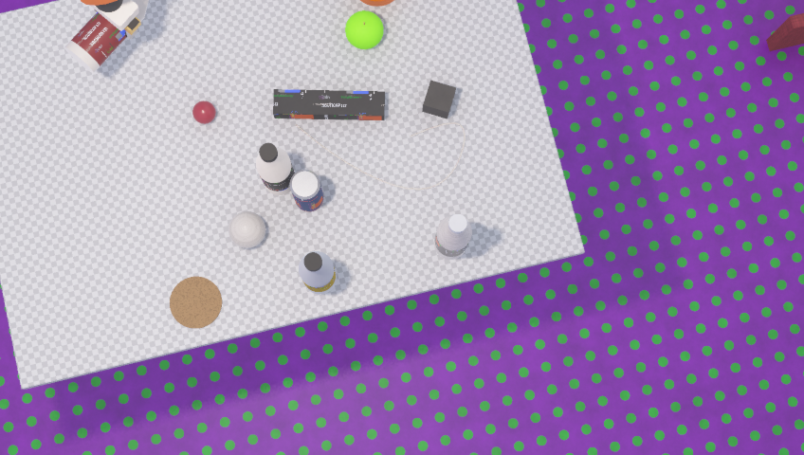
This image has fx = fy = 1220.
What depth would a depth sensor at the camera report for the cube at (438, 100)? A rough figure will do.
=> 222 centimetres
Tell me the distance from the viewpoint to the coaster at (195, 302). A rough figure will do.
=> 220 centimetres
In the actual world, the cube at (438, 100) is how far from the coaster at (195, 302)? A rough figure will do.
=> 57 centimetres
